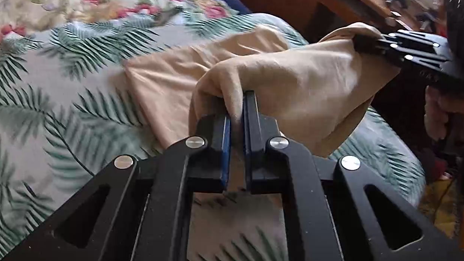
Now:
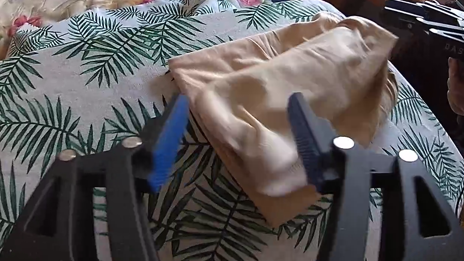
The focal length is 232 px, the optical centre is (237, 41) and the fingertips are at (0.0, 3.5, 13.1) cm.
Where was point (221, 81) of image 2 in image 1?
[164, 79]
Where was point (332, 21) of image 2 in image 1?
[270, 32]
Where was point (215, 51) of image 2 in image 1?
[161, 56]
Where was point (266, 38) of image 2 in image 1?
[207, 46]
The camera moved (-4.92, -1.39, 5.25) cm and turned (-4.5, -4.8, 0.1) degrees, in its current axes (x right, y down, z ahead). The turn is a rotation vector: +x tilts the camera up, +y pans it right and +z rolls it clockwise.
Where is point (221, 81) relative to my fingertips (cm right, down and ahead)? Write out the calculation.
Match in image 1: (164, 79)
Lens distortion: too large to triangulate
Depth by eye ≈ 18.3 cm
Right of the camera = (x - centre x) * depth / focal length = (221 - 237) * 18.3 / 232 = -1.3 cm
Down from the camera = (y - centre y) * depth / focal length = (81 - 41) * 18.3 / 232 = 3.2 cm
Offset = (right, down, depth) - fingertips = (-1.3, 3.2, 18.3) - (0.0, 3.5, 13.1) = (-1.3, -0.3, 5.2) cm
Between the fingers? no
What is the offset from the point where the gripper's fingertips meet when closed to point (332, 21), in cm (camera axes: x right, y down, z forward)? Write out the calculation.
Match in image 1: (270, 32)
Lens distortion: too large to triangulate
Depth by eye ≈ 29.4 cm
Right of the camera ≈ 12.8 cm
Down from the camera ≈ -2.7 cm
Offset = (right, down, depth) - fingertips = (12.8, -2.7, 29.4) - (0.0, 3.5, 13.1) = (12.8, -6.2, 16.3) cm
Between the fingers? no
